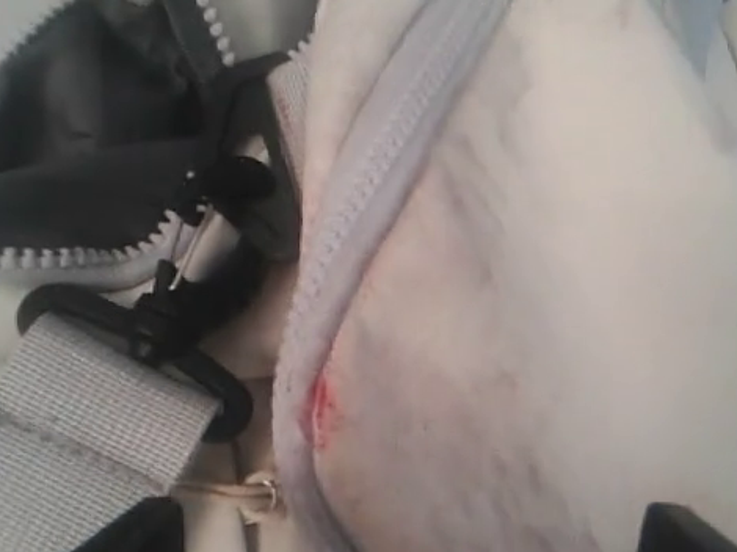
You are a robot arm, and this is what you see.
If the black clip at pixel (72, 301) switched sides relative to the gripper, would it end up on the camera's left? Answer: no
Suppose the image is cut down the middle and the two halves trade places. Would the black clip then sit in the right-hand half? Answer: yes
